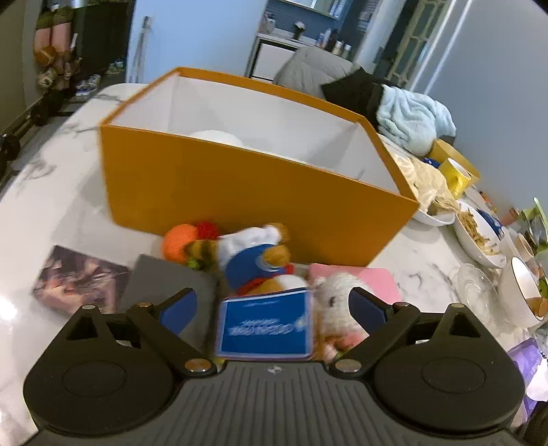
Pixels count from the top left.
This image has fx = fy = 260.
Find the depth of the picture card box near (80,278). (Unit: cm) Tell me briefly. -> About 15.7 cm from the camera.
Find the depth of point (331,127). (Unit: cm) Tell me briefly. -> About 34.6 cm from the camera.
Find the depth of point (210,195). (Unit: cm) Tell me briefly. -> About 19.1 cm from the camera.
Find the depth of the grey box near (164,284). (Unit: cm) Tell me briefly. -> About 17.2 cm from the camera.
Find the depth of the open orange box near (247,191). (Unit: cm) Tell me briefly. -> About 18.8 cm from the camera.
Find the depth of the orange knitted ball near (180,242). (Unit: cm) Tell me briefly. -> About 19.7 cm from the camera.
